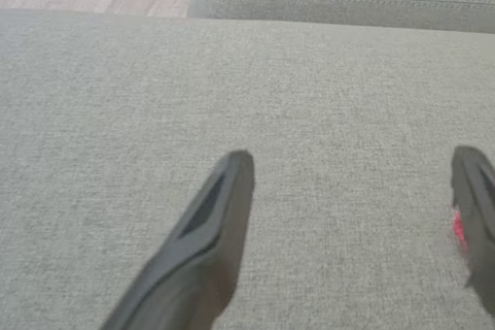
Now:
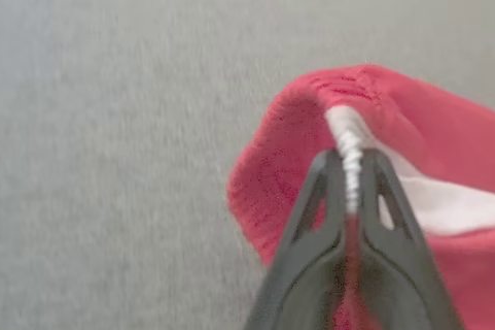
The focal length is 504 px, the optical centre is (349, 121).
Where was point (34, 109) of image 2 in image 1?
[264, 135]
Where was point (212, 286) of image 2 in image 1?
[411, 286]
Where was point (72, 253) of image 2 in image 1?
[300, 245]
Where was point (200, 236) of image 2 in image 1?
[398, 246]
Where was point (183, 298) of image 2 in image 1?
[388, 292]
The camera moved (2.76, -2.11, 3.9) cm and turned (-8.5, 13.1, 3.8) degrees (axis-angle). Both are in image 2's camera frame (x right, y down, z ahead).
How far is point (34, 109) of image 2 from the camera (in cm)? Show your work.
Same point in image 1: (264, 135)
Lens distortion: small
Without the rotation = (264, 135) rotated by (8.5, -13.1, -3.8) degrees = (136, 68)
Parallax in x = 136 - 34 = 102 px
Pixels from centre = 136 - 349 = -213 px
Depth = (focal length * move right - pixels from centre * move ahead) / parallax = (504 * 2.76 - (-213) * 3.9) / 102 = (1391.04 - (-830.7)) / 102 = 2221.74 / 102 = 21.8 cm
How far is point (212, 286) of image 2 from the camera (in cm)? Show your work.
Same point in image 1: (411, 286)
Lens distortion: small
Without the rotation = (411, 286) rotated by (8.5, -13.1, -3.8) degrees = (303, 205)
Parallax in x = 303 - 212 = 91 px
Pixels from centre = 303 - 349 = -46 px
Depth = (focal length * move right - pixels from centre * move ahead) / parallax = (504 * 2.76 - (-46) * 3.9) / 91 = (1391.04 - (-179.4)) / 91 = 1570.44 / 91 = 17.3 cm
